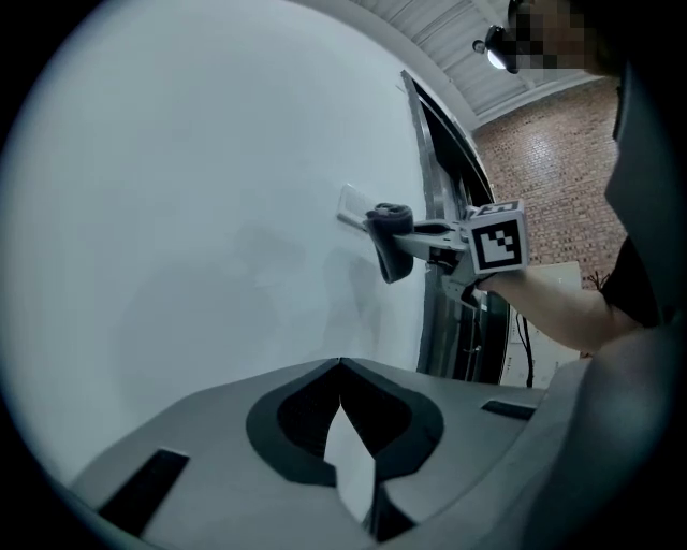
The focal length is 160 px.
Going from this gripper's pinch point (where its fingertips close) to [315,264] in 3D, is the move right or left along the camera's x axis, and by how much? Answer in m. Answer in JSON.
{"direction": "left", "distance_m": 0.053}

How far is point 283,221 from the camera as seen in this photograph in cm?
24.9

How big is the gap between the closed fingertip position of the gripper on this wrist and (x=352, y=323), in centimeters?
19.1

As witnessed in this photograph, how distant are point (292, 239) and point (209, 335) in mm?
189

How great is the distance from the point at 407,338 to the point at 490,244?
0.306 m

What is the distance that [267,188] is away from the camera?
0.239 m

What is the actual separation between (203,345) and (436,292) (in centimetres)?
49.8

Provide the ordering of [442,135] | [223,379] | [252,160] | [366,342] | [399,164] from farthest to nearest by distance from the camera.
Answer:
[442,135]
[399,164]
[366,342]
[252,160]
[223,379]

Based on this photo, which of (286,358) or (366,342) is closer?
(286,358)

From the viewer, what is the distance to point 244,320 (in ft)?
0.669

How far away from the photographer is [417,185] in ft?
1.584

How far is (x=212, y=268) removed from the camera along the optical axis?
0.189 m

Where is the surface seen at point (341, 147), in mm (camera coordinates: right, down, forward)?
(0, -288, 331)

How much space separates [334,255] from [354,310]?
112mm

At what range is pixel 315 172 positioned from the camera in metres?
0.287

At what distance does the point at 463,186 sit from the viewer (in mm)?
1148

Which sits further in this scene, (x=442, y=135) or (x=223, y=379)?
(x=442, y=135)

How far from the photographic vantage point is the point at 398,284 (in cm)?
37.2

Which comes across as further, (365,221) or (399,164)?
(399,164)

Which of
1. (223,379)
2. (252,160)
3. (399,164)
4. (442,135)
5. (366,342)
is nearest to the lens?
(223,379)

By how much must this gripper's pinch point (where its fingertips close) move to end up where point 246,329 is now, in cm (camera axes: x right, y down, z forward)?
(-14.4, 3.1, 9.4)

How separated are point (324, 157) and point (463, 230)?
29.6cm

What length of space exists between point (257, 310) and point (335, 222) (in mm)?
203

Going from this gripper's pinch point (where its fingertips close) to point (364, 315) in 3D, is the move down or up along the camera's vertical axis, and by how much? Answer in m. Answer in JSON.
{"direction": "down", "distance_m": 0.036}

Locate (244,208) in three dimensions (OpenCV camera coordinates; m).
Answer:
(-0.149, -0.093, 0.218)

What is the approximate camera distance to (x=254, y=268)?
0.220 meters

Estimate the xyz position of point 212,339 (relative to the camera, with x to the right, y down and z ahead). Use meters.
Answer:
(-0.178, 0.096, 0.177)
